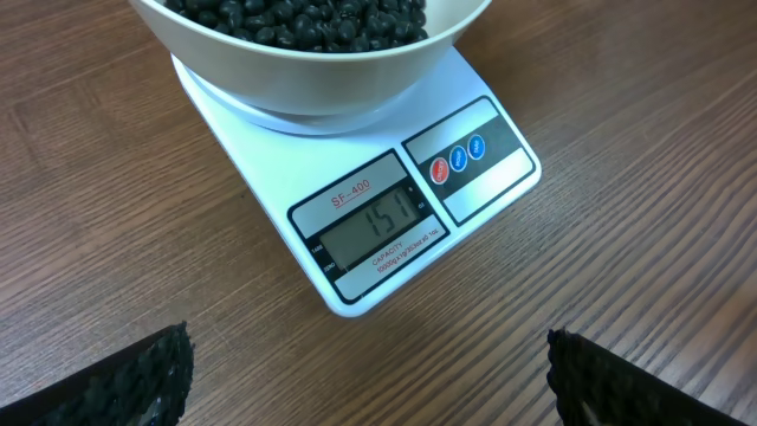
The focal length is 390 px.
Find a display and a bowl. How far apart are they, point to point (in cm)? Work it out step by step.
Display: pixel (376, 223), depth: about 19.8 cm
Bowl: pixel (290, 82), depth: about 13.7 cm
Offset across the image: about 6.0 cm
Depth offset = 19.8 - 13.7 = 6.1 cm
Straight-line distance = sqrt(offset across the image^2 + depth offset^2) = sqrt(6.0^2 + 6.1^2) = 8.6 cm
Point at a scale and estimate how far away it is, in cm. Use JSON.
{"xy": [380, 182], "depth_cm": 20.3}
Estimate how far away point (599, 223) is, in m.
0.25
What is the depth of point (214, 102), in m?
0.20
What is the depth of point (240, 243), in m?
0.20
